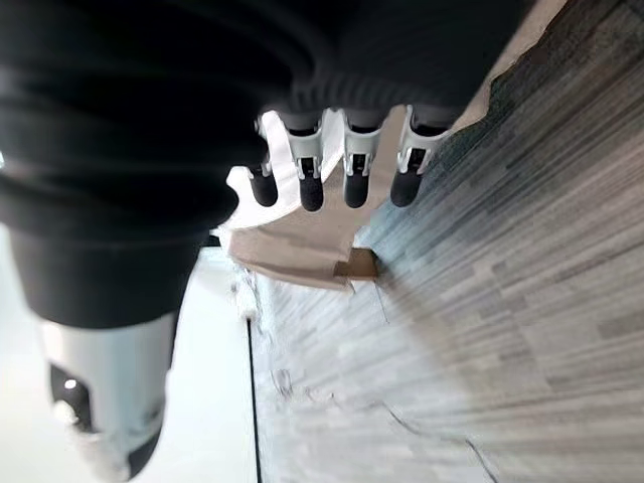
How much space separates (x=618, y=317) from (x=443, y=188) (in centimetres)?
43.2

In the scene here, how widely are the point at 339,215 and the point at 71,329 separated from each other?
61.9 centimetres

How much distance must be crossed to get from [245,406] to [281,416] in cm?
42.6

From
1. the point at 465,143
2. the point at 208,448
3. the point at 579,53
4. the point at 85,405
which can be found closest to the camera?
the point at 85,405

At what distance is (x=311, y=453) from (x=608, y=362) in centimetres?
136.6

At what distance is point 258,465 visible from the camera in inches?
84.64

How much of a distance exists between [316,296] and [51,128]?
1.417 meters

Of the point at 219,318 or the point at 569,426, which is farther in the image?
the point at 219,318

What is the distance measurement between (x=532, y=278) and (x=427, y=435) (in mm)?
527

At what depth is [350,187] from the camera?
0.533 feet

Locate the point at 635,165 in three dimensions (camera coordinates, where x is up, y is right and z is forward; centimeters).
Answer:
(14.1, 50.9, 48.5)

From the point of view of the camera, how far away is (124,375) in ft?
0.315

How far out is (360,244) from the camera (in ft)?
3.724

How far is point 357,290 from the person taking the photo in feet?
3.810

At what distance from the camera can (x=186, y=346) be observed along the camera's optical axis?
222.7 cm

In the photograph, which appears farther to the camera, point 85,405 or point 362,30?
point 85,405

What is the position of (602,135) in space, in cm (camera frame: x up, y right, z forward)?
(19.9, 48.7, 51.9)

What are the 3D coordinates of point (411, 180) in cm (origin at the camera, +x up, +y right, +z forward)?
(3.3, 4.5, 13.6)

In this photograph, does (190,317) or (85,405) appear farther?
(190,317)

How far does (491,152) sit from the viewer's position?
693mm

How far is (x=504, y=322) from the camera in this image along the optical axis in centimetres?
68.6

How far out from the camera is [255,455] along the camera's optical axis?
84.96 inches

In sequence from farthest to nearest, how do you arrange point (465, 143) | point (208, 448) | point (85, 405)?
point (208, 448), point (465, 143), point (85, 405)
